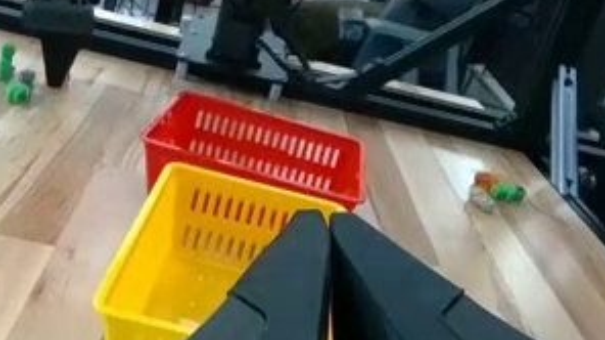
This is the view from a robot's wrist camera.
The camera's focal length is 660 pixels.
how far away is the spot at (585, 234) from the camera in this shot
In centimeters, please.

roughly 64.0 centimeters

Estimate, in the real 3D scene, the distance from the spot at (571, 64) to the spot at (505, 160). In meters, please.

roughly 0.133 meters

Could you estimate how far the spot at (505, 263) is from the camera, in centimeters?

roughly 54.5 centimeters

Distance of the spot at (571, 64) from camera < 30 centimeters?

no

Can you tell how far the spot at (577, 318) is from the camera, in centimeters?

roughly 49.6 centimeters

